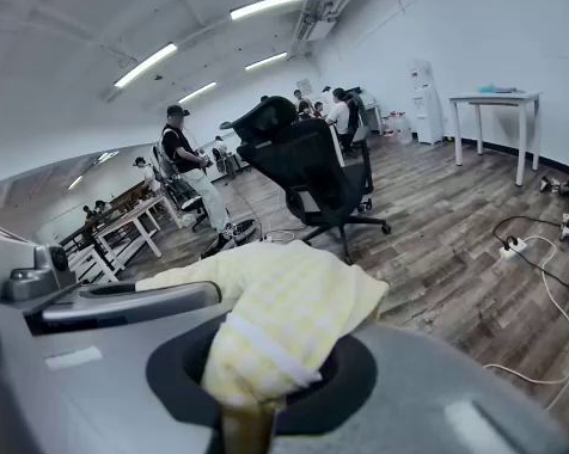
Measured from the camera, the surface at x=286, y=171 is 0.9 m away.
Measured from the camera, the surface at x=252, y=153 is 0.9 m away.
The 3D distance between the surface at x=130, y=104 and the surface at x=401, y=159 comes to 6.0 m.
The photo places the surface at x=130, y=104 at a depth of 3.0 m.
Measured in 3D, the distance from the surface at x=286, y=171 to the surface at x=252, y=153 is 0.2 m.
